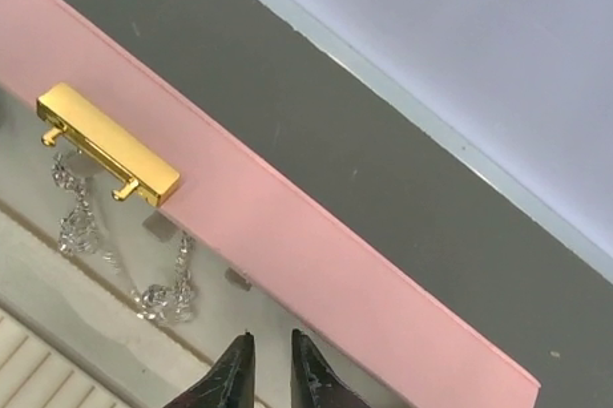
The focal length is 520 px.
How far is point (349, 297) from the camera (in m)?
0.12
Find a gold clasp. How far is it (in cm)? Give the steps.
Pixel: (145, 176)
Edges: (37, 99), (164, 200)
Size in the image = √((164 − 37)² + (200 − 99)²) = 162 px
Real size ≈ 3.3 cm
Distance from the camera = focal length × real size ÷ size in the image = 520 × 3.3 ÷ 162 = 10.6 cm
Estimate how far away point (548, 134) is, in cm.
41.3
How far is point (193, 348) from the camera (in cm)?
23.2
